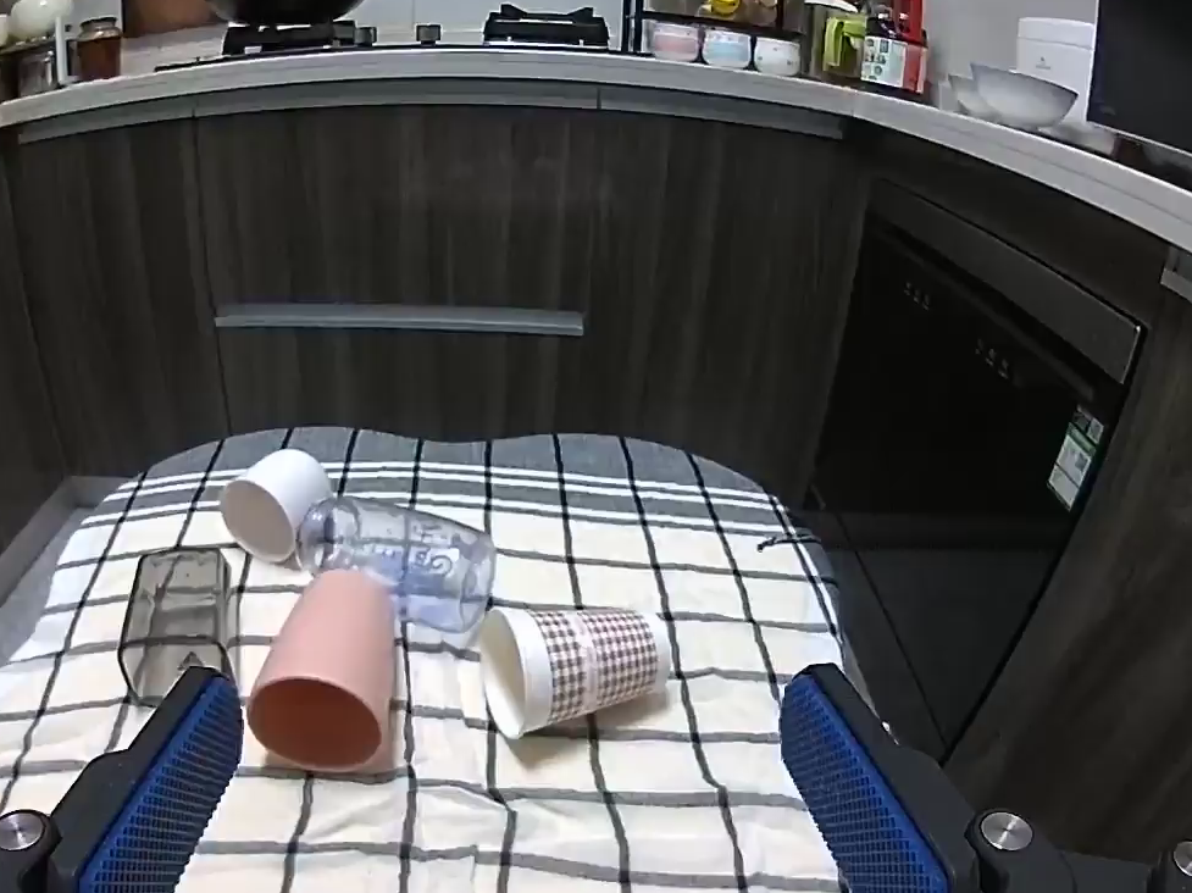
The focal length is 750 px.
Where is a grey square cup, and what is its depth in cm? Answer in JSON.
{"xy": [177, 621], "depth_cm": 46.3}
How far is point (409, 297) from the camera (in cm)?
111.7
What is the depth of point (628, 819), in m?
0.360
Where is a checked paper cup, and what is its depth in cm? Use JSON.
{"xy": [574, 664], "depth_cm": 38.5}
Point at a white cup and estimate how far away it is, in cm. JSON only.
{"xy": [275, 502], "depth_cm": 50.2}
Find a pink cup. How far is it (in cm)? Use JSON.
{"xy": [323, 676], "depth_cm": 34.9}
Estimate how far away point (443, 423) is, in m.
1.228
